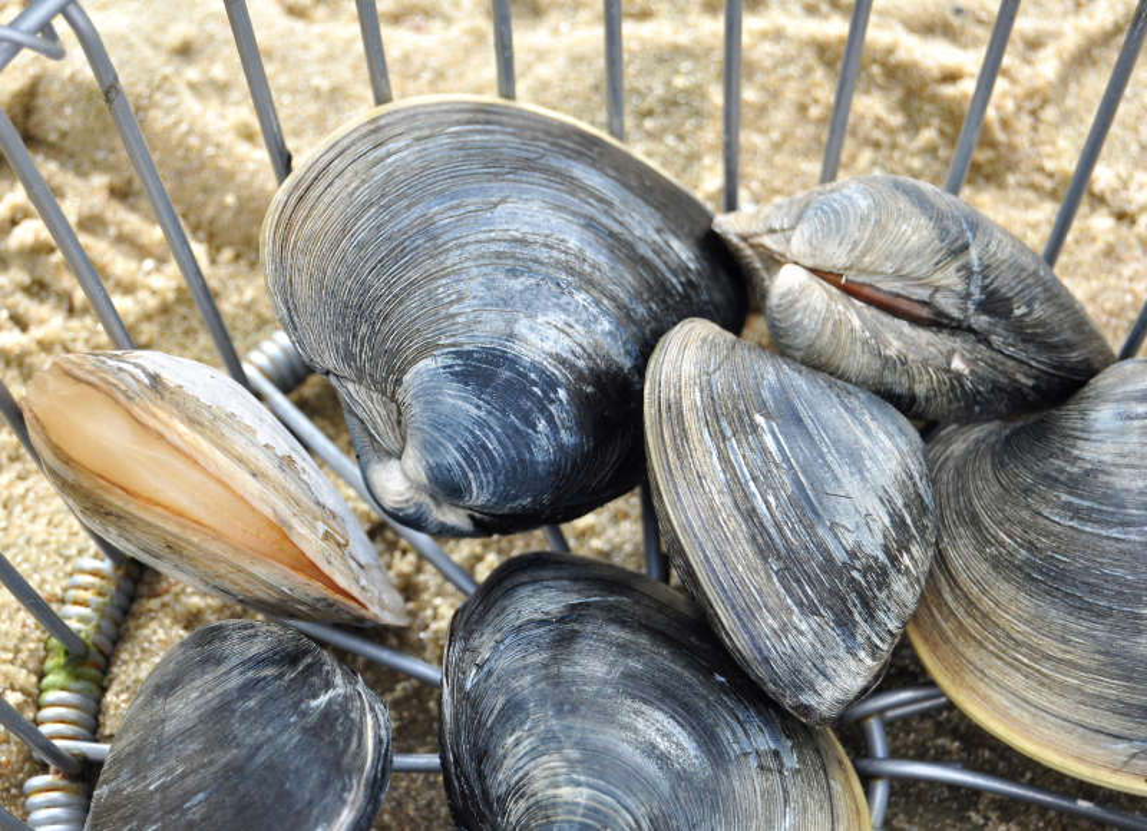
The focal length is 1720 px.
Input: In terms of depth, which comes first from the camera: the white striped shell at column 789, row 512 or the point at column 760, row 73?
Output: The white striped shell at column 789, row 512.
Input: How far off is the clam at column 489, row 303 from whoever took this picture? Answer in millimetres.
Output: Around 318 mm.
Input: Give the depth of the point at column 797, row 414 relative to the camera. Answer in millimetres.
Output: Around 305 mm.
Input: What depth would a depth sensor at the camera report for the point at column 499, row 655? Answer in millimetres.
Output: Around 306 mm.
Input: What distance is there between the white striped shell at column 789, row 512 and the clam at column 489, row 303? Answer in millimetres.
Output: Around 68 mm.
Input: Let me know the depth of the point at column 581, row 268. Answer in millimetres.
Output: Around 325 mm.
Input: So how far is the point at column 499, row 655 from the point at column 760, row 73? Answer in millimetres.
Output: Around 179 mm.
